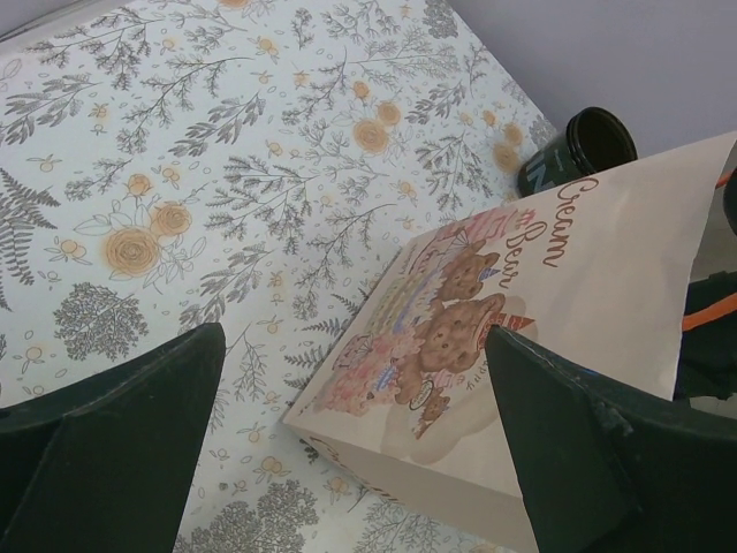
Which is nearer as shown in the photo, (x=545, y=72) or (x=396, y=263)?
(x=396, y=263)

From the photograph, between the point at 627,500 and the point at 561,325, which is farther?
the point at 561,325

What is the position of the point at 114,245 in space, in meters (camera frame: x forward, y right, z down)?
(0.353, -0.193, -0.027)

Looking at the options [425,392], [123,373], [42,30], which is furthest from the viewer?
[42,30]

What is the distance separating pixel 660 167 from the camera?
0.743ft

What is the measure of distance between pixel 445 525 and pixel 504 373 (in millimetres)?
334

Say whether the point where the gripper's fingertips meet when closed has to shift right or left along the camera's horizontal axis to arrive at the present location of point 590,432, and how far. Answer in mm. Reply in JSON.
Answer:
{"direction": "right", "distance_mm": 45}

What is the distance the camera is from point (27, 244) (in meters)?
0.329

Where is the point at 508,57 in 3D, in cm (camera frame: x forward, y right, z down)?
(61.5, 20.5, -30.7)

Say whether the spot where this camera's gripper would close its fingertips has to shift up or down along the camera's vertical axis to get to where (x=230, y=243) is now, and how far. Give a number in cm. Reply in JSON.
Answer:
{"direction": "up", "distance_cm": 5.0}

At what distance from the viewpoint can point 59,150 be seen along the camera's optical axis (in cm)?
35.4

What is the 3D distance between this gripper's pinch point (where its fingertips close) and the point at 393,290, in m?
0.240

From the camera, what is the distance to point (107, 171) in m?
0.365

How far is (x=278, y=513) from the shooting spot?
35.1 centimetres

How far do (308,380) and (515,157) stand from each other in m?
0.378

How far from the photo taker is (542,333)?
21.3 cm

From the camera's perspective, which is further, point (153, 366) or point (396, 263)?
point (396, 263)

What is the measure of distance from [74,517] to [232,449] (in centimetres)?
29.7

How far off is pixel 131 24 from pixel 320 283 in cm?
29.0

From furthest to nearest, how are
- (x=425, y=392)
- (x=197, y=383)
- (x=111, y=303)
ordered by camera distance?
1. (x=111, y=303)
2. (x=425, y=392)
3. (x=197, y=383)

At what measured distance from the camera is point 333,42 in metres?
0.490

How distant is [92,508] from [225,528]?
30.0cm

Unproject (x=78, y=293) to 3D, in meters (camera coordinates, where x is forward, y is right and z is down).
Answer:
(0.335, -0.210, 0.009)

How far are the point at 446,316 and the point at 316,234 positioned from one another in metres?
0.177

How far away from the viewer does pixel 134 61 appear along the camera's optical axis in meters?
0.396

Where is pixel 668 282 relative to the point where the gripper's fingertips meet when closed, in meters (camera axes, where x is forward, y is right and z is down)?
(0.035, 0.129, -0.017)

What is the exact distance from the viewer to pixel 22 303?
319 millimetres
